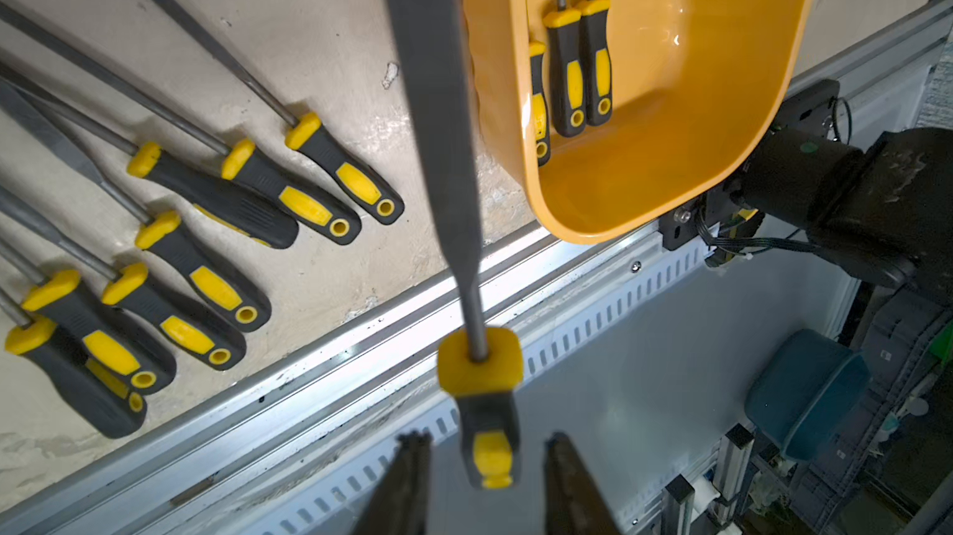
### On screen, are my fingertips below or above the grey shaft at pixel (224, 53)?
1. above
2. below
2.

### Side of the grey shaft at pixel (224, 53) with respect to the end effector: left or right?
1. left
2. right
1.

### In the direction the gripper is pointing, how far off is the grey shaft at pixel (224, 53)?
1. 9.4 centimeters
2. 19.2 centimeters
1.

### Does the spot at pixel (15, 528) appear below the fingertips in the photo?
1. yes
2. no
1.

